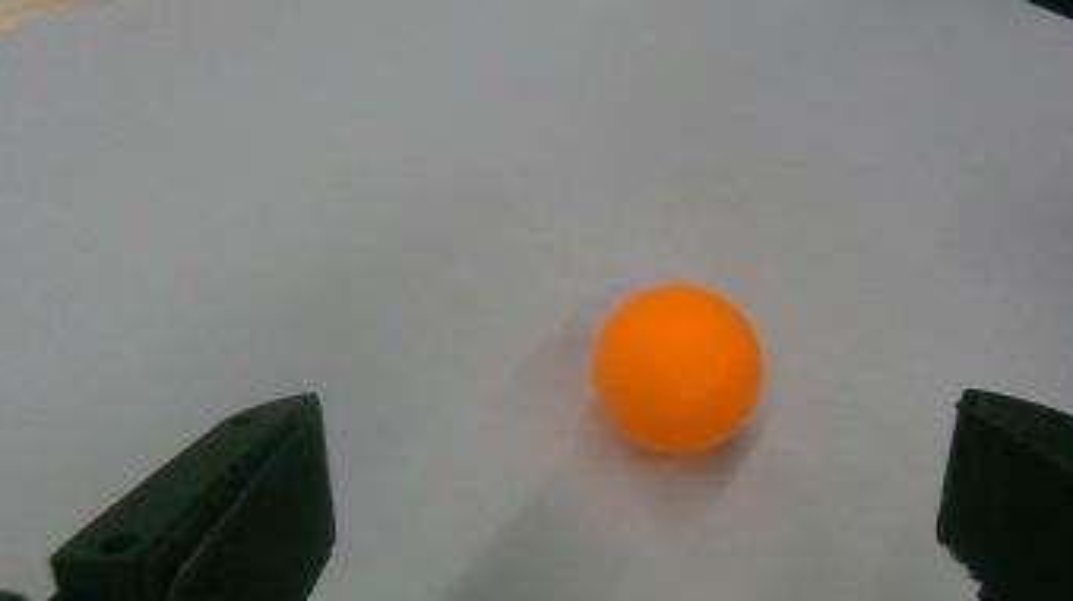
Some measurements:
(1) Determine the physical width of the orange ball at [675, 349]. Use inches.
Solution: 1.5 inches
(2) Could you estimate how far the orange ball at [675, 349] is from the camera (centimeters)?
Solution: 14.8 centimeters
